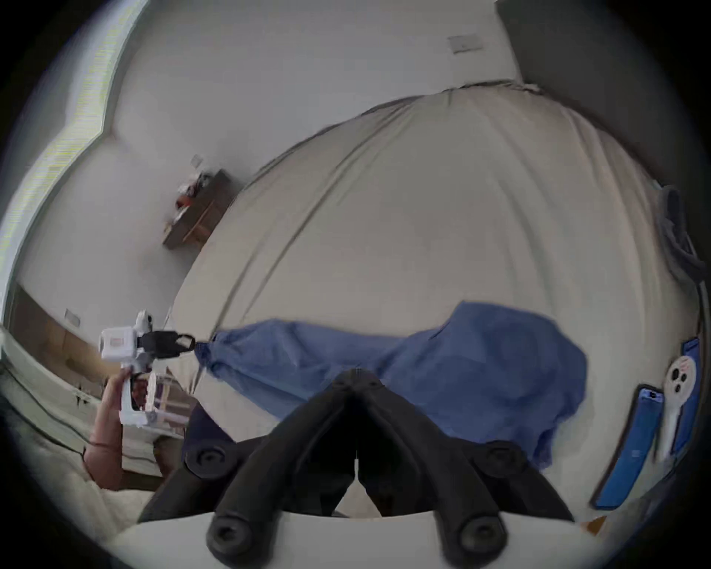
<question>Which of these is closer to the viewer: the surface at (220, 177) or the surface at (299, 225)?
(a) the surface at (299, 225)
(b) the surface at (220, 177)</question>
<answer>a</answer>
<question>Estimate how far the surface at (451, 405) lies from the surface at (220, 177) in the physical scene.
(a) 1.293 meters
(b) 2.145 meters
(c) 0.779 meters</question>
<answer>b</answer>
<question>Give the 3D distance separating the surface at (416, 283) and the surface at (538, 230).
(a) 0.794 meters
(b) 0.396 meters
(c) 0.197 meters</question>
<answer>c</answer>
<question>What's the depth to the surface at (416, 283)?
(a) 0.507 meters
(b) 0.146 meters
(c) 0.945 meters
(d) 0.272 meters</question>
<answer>d</answer>
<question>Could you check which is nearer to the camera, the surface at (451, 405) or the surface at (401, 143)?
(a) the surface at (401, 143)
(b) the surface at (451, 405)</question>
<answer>b</answer>
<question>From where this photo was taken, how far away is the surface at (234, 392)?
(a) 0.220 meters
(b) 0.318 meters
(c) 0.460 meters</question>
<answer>b</answer>
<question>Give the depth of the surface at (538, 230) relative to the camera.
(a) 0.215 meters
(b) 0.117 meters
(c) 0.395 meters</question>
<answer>a</answer>
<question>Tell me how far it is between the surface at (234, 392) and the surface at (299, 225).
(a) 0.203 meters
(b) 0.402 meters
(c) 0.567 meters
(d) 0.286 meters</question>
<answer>b</answer>
